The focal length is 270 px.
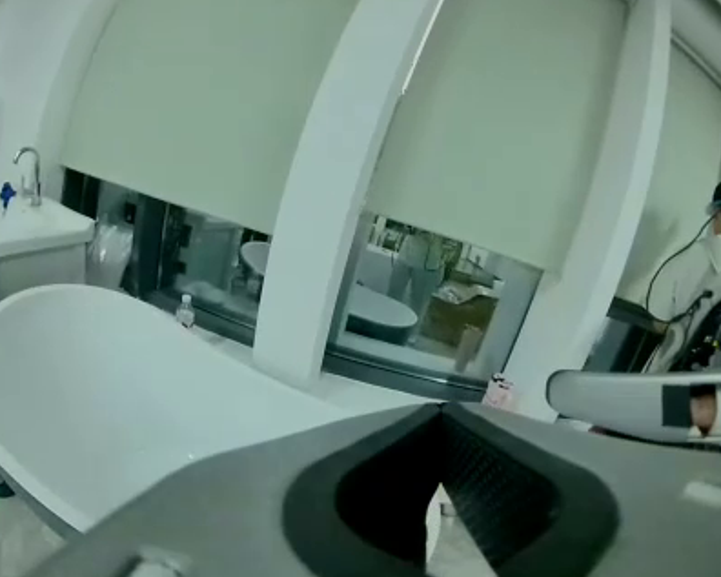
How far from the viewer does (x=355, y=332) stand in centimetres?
138.0

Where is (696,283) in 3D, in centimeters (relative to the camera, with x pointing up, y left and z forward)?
(0.1, -144.5, 63.4)

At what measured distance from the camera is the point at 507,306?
1.21 metres

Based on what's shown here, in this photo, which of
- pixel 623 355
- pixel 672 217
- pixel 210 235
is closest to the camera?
pixel 672 217

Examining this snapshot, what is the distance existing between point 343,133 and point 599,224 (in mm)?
911

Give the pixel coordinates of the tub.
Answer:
[99, 377]

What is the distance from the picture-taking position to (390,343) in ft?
4.46

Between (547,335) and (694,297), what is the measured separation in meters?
0.79

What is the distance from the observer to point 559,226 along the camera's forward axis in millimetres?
819

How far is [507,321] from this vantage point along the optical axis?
48.18 inches

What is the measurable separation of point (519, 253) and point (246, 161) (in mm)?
1042

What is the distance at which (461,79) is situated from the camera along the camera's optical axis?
0.77m

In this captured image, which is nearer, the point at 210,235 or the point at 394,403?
the point at 394,403

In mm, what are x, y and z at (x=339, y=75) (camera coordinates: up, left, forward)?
(626, 98, 713)

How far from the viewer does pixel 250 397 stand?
0.90 m

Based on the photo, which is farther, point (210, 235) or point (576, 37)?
point (210, 235)

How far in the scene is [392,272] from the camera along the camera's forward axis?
4.204ft

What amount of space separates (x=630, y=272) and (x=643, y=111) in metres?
0.62
